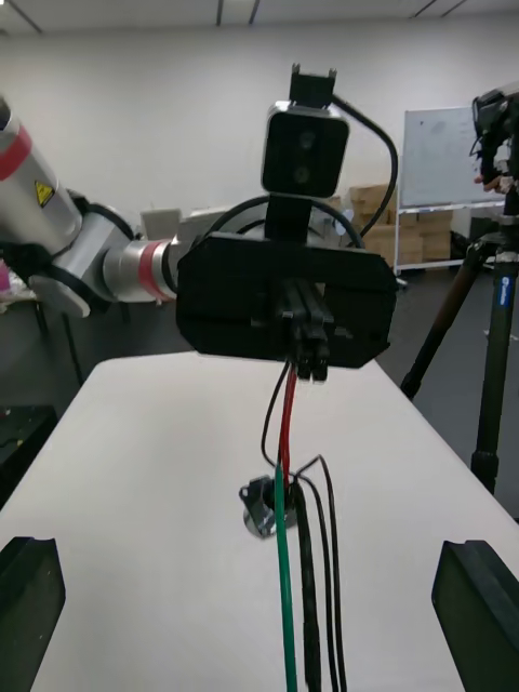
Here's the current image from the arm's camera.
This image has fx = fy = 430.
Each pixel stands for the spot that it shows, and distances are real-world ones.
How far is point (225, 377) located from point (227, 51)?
Approx. 502.4 centimeters.

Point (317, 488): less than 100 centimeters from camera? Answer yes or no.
Yes.

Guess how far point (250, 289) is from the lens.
Approx. 21.7 centimeters.

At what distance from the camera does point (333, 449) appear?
Approx. 73.0 centimeters.

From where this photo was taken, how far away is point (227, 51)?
Approx. 471.5 centimeters.

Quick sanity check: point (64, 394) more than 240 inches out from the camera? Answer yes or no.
No.

